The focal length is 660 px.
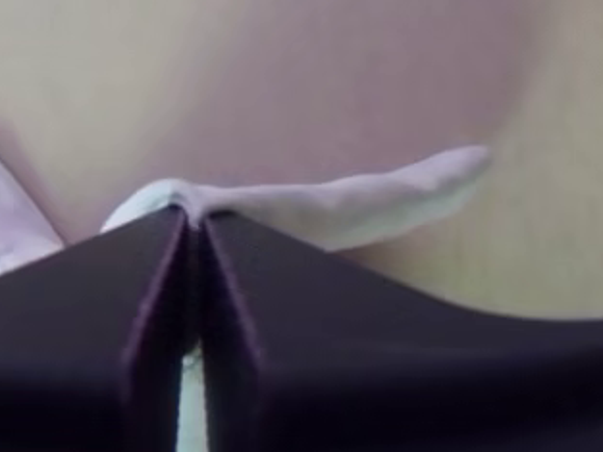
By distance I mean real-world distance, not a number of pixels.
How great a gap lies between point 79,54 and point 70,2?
3.9cm

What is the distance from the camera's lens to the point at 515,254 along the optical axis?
0.984 feet

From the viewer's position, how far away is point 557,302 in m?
0.293

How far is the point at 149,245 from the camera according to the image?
3.20 inches

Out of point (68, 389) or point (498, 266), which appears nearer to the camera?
point (68, 389)

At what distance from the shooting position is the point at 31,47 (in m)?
0.383

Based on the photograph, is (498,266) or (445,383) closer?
(445,383)

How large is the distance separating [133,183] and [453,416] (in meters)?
0.329

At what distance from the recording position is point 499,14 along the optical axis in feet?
1.020

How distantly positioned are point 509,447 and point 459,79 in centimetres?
28.8

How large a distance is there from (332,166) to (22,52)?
0.707ft

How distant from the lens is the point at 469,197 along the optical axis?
304 millimetres

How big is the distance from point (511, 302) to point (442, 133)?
0.289 ft

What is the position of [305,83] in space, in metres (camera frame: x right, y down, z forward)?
(0.002, -0.073, 0.334)

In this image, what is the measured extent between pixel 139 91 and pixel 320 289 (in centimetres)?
31.6

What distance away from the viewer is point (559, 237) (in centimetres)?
29.5

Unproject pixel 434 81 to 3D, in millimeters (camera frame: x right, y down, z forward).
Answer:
(66, -68, 317)

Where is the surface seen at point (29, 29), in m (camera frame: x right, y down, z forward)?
(-0.174, -0.122, 0.385)

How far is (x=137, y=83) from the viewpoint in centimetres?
36.0

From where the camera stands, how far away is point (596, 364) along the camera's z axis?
0.045 meters
